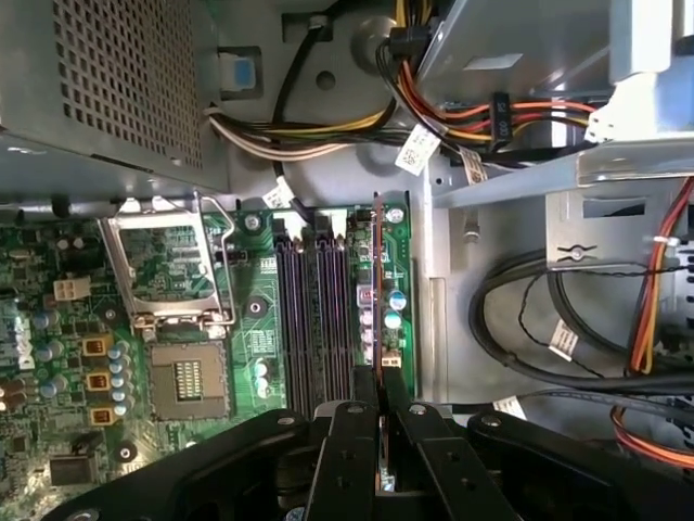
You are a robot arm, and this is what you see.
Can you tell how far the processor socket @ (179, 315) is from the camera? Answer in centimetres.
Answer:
21.3 cm
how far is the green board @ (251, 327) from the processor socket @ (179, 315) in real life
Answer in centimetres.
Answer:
3.6 cm
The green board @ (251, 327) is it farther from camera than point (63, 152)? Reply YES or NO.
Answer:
YES
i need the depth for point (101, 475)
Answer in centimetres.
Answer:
22.7 cm
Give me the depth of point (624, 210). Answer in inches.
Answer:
6.9 in
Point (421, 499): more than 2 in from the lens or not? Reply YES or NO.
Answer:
YES
